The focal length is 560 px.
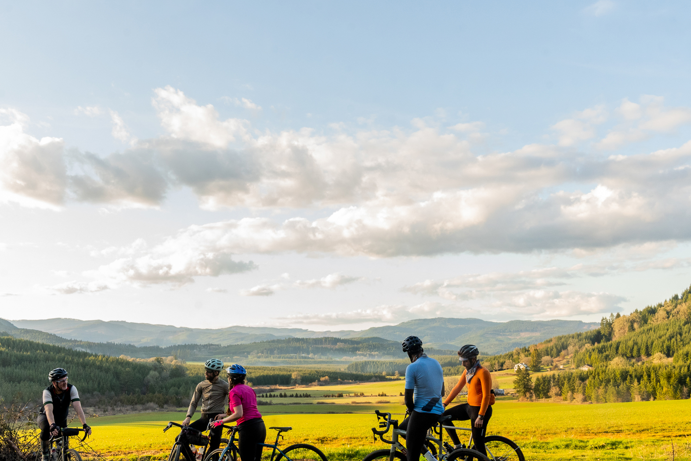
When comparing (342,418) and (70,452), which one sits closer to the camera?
(70,452)

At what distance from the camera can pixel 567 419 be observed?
4773 centimetres

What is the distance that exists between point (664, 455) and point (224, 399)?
12.5 m

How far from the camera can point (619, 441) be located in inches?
994

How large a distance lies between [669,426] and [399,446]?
1395 inches

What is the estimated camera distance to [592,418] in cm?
4856

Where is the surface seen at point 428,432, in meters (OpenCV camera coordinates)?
(1.38, 3.39, 9.30)

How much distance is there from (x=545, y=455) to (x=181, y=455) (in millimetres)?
11570

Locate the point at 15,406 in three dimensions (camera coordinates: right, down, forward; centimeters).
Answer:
(-989, 531, 1601)

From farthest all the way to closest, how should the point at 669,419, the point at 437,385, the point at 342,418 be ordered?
the point at 342,418
the point at 669,419
the point at 437,385

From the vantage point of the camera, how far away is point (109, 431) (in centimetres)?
5070

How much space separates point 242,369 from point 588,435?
29.3 meters

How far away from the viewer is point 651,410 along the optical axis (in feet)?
184

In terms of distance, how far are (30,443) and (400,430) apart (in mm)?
12565

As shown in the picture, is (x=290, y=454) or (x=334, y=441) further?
(x=334, y=441)

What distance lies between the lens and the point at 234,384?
375 inches

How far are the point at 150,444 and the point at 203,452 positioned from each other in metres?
22.6

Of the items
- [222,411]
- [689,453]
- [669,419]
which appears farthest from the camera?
[669,419]

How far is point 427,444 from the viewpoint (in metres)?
9.10

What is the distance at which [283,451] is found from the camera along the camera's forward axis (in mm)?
9318

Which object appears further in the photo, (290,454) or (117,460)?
(117,460)

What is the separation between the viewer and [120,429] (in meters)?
54.6

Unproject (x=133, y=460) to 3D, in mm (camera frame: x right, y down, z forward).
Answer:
(-6957, 7561, 17652)
